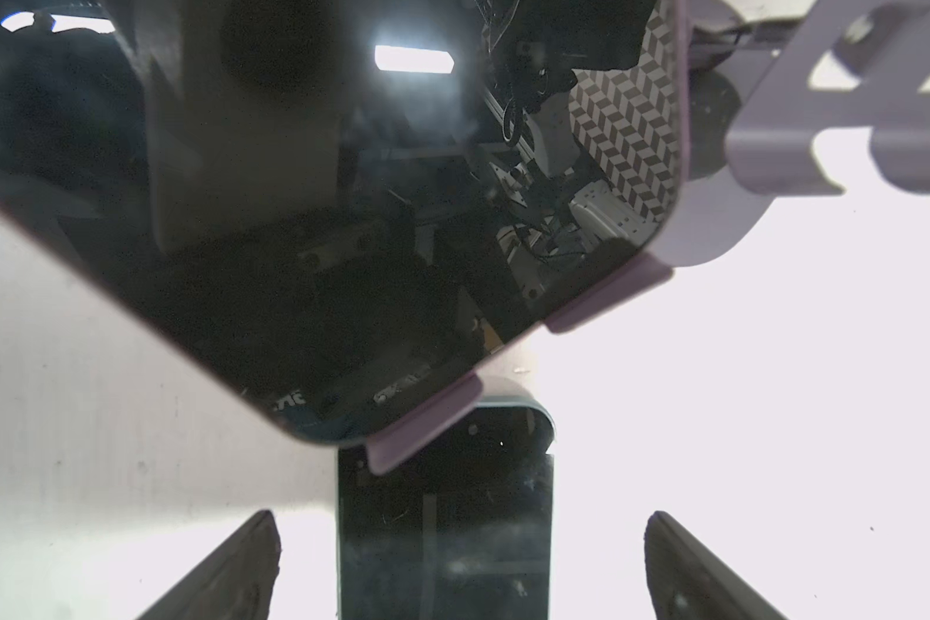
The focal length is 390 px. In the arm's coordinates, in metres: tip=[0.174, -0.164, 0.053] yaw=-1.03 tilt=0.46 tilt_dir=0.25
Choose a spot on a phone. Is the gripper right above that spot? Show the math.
Phone: at (443, 532)
Spot straight below the gripper: (426, 451)
Offset right in the picture ≈ 0.006 m
Offset up in the picture ≈ -0.027 m
Picture right, in the arm's axes = (cos(yaw), sin(yaw)) = (cos(-1.03), sin(-1.03)) = (0.515, -0.857)
Picture up, in the arm's axes = (-sin(yaw), cos(yaw)) = (0.857, 0.515)
Move = offset right × picture right + offset up × picture up = 0.006 × (0.515, -0.857) + (-0.027) × (0.857, 0.515) = (-0.020, -0.019) m
Target = tip + move = (0.174, -0.164) + (-0.020, -0.019) = (0.154, -0.183) m
Length of the move = √((-0.020)² + (-0.019)²) = 0.028 m
Lined up (within 0.02 m)? 0.028 ≥ 0.02, so no
